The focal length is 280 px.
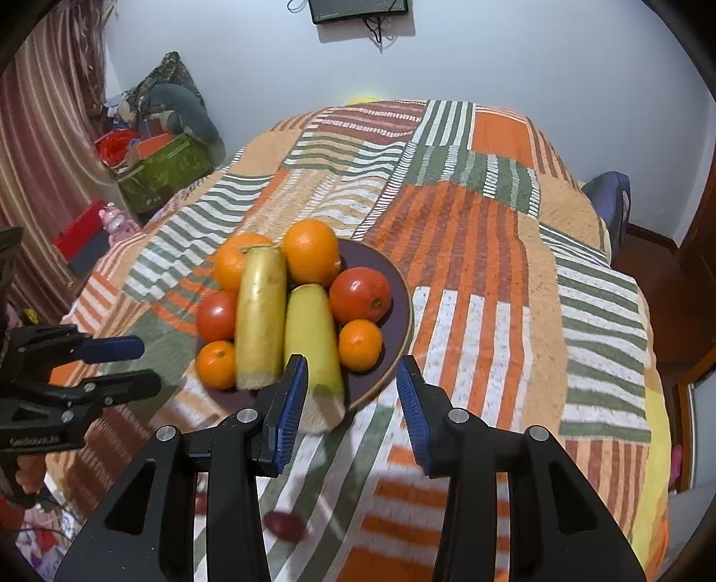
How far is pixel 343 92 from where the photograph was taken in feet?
3.295

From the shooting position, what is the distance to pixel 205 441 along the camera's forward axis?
6.6 cm

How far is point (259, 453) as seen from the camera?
63 millimetres

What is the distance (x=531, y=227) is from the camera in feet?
0.958

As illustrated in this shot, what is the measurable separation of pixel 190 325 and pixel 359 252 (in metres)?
0.192

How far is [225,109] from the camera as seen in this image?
114.7cm

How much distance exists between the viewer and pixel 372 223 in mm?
305

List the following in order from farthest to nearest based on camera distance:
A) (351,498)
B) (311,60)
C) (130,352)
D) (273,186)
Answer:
(311,60)
(273,186)
(130,352)
(351,498)

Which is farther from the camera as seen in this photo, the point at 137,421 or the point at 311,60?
the point at 311,60

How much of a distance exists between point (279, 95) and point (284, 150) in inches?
38.36

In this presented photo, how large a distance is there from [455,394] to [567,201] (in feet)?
1.158

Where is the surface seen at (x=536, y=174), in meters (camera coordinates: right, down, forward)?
(0.293, -0.192, 0.330)

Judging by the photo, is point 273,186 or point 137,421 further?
point 273,186

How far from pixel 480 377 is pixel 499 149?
15.39 inches

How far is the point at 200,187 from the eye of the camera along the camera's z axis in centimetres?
42.5

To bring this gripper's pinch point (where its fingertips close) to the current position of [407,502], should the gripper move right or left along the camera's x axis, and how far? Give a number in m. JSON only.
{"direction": "right", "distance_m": 0.032}

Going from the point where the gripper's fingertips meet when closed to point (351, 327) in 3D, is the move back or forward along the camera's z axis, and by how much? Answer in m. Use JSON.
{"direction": "forward", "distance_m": 0.053}

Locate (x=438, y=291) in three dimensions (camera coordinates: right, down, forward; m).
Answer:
(0.074, -0.004, 0.223)

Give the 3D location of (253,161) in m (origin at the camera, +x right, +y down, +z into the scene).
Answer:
(-0.179, -0.252, 0.451)

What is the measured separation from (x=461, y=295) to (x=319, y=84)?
126.0 centimetres

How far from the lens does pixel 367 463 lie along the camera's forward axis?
147mm

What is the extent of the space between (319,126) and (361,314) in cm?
41.6

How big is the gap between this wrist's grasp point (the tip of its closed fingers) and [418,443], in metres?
0.057

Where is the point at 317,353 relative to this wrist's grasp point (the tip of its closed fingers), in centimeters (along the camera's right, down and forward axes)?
(-2.0, -0.2, 3.5)

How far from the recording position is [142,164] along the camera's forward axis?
0.980m

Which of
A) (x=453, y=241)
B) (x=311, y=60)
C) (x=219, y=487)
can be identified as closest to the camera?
(x=219, y=487)

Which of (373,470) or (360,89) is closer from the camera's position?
(373,470)
